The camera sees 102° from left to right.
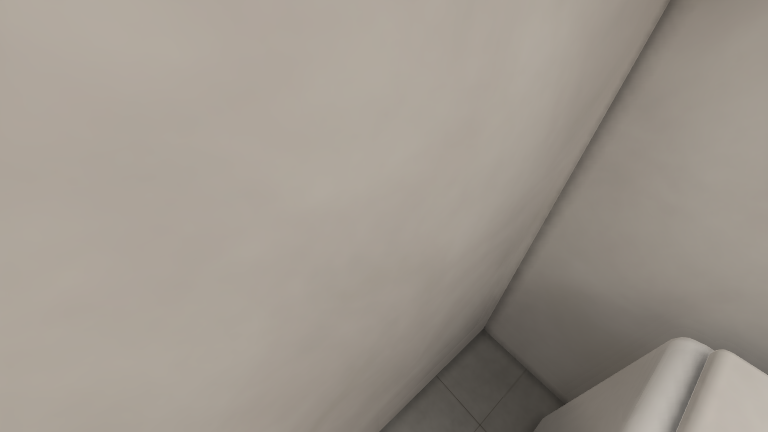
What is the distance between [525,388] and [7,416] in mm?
1622

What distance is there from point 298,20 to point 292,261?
202mm

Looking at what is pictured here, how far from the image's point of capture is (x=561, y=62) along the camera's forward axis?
43.9 cm

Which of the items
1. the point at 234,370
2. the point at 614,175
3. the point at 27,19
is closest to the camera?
the point at 27,19

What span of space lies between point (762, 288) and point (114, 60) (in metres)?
1.110

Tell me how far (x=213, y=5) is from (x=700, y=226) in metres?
0.991

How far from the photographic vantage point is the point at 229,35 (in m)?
0.163

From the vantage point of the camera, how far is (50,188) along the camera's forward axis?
0.151m

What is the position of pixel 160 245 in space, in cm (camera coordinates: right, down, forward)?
(-14.6, 1.9, 20.4)

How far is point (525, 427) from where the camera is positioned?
1.297m

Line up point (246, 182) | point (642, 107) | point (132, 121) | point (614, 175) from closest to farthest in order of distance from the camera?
point (132, 121) < point (246, 182) < point (642, 107) < point (614, 175)

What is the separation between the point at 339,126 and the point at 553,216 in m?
0.946

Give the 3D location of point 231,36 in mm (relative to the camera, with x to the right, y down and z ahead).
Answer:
(-80, -95, 164)

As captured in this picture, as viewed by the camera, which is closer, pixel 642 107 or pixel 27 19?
pixel 27 19

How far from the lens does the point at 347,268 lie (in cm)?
37.6

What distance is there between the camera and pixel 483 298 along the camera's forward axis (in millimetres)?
1103

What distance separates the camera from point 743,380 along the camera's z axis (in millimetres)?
595

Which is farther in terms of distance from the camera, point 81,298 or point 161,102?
point 81,298

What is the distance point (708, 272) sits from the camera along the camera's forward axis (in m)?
0.740

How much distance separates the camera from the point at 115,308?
20.9cm

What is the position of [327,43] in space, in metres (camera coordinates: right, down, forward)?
(-0.036, -0.111, 0.201)

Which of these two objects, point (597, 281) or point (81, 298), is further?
point (597, 281)

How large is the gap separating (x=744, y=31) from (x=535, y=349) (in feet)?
3.969
